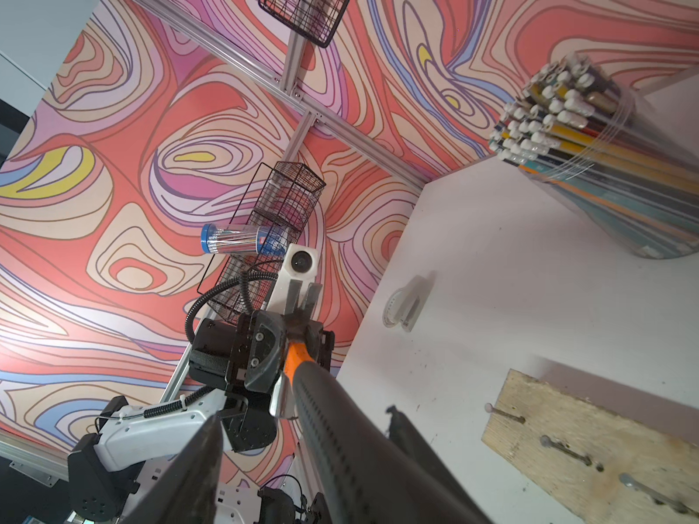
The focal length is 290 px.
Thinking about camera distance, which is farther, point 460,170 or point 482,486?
point 460,170

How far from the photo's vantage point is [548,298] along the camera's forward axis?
401 mm

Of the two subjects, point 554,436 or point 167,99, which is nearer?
point 554,436

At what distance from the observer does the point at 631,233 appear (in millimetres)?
315

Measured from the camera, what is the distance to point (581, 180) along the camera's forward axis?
0.929ft

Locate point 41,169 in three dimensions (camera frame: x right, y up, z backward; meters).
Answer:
(-0.691, 0.195, -0.563)

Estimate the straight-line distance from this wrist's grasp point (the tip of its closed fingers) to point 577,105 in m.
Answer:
0.28

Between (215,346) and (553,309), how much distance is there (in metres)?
0.41

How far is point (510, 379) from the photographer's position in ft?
1.13

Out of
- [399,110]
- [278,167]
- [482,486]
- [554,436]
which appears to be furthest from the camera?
[278,167]

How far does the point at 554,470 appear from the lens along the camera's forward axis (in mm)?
275

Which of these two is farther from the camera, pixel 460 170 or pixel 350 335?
pixel 350 335

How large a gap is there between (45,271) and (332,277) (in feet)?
2.22

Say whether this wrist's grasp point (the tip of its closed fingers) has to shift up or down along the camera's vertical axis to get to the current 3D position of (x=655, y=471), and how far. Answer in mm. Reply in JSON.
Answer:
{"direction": "down", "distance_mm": 81}

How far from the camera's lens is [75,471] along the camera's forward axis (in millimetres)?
318

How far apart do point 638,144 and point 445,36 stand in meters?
0.35

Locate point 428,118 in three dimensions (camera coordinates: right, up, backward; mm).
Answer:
(167, 294, -678)

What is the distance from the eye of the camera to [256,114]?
2.418ft

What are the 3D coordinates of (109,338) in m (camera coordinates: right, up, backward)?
(-0.565, -0.167, -0.615)

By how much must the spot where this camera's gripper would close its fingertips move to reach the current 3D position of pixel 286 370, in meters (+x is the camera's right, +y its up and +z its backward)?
(-0.041, -0.035, -0.147)

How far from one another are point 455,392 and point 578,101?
353mm

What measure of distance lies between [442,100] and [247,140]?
461 mm

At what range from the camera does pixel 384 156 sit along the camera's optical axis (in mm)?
841

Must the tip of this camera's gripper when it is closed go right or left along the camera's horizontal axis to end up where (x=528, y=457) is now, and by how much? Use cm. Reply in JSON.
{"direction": "right", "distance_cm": 17.3}

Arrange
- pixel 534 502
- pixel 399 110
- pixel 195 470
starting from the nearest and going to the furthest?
pixel 195 470 → pixel 534 502 → pixel 399 110

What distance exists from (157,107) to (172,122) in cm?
4.6

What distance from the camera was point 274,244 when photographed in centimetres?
63.1
